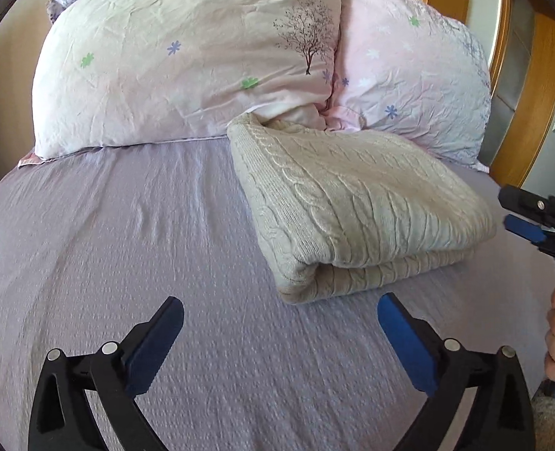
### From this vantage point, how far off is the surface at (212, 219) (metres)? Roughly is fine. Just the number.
0.20

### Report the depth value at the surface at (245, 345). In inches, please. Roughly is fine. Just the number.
5

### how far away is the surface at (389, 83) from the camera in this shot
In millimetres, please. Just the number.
298

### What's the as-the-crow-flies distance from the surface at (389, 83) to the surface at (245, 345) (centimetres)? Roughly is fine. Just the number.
40

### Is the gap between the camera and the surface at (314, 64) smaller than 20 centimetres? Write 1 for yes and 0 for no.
0

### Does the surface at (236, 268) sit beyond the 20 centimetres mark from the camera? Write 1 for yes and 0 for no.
0

